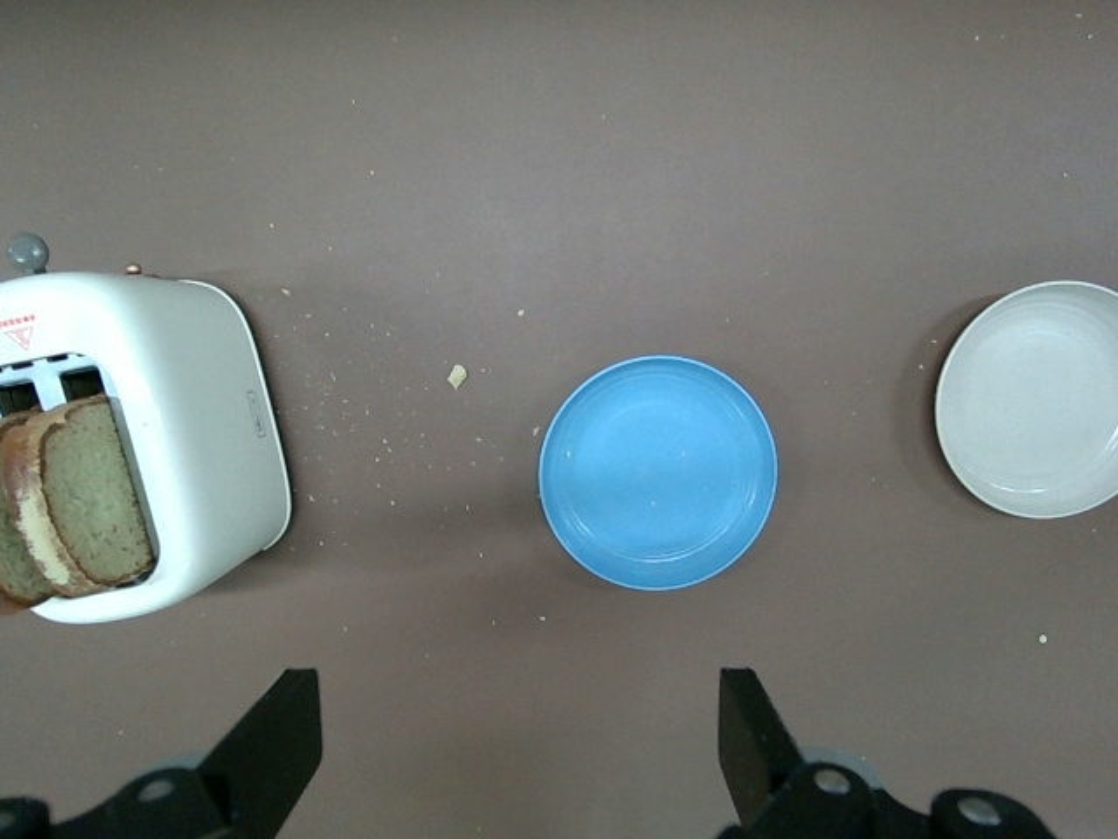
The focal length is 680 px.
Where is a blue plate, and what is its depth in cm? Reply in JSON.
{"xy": [655, 472], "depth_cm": 57.8}
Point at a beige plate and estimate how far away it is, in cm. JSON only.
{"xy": [1035, 397], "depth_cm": 56.3}
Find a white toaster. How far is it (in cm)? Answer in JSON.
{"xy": [193, 437], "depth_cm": 43.9}
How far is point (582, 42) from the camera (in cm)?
53.8
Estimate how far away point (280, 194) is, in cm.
55.0
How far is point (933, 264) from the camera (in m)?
0.564
